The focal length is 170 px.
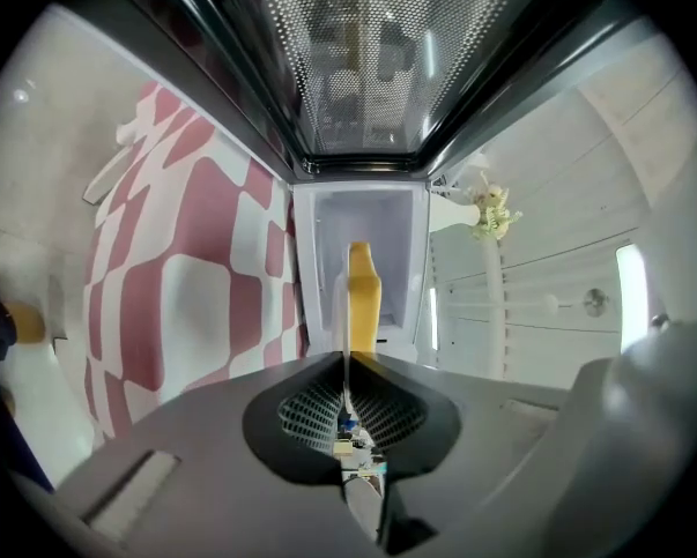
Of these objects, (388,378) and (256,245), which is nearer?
(388,378)

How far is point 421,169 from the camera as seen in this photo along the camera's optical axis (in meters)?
0.20

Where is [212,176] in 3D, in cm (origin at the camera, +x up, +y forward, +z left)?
(8.6, 11.1, 11.6)

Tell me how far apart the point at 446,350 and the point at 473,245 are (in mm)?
2265

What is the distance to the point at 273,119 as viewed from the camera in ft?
0.33

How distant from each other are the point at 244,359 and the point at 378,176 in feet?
0.97

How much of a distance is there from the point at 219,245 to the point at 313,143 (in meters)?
0.14

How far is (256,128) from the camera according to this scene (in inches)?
4.12

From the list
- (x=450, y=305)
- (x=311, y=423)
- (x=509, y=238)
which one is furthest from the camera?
(x=450, y=305)

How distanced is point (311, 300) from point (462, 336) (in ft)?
11.32

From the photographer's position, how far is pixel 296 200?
27.1 centimetres

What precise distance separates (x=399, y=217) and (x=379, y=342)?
27.5 centimetres

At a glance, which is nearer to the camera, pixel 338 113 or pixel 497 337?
pixel 338 113

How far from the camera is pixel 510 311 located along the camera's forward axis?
5.770 ft

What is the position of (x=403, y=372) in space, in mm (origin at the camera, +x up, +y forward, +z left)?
(-46, 79, -27)

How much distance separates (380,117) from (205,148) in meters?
0.15

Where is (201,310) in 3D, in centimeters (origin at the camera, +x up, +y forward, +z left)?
(-2.6, 11.3, 11.4)

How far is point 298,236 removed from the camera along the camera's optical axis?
29.5cm

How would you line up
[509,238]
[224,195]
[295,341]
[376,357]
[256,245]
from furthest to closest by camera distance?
1. [509,238]
2. [295,341]
3. [256,245]
4. [224,195]
5. [376,357]

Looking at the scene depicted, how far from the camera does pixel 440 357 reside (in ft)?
11.60

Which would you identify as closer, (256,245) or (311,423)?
(311,423)

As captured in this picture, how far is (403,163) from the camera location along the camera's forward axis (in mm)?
200

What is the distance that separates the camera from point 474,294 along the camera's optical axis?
2.53 metres
